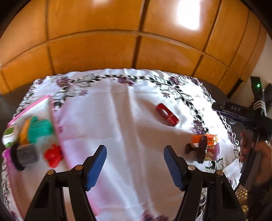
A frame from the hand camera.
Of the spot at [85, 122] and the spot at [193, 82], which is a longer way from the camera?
The spot at [193, 82].
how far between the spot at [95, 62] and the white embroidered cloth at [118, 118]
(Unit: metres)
Approx. 0.307m.
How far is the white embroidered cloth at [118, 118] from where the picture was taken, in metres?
Approx. 0.239m.
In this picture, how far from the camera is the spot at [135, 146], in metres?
Approx. 0.206m.
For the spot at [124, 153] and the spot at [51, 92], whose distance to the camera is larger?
The spot at [51, 92].
